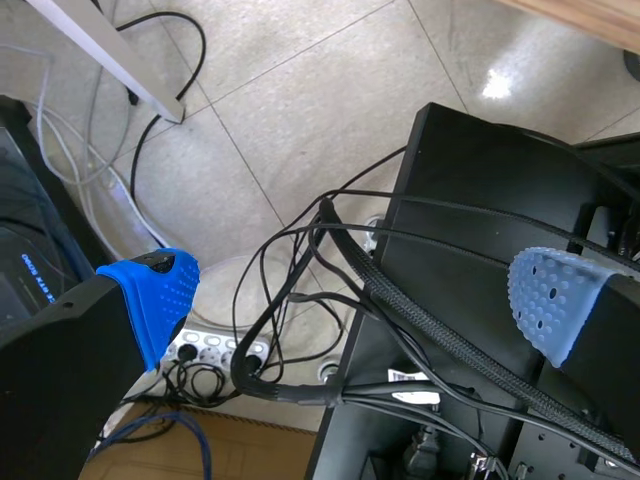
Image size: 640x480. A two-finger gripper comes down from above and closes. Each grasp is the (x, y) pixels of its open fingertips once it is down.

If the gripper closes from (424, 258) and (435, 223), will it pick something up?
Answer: Yes

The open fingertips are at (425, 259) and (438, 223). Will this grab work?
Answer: Yes

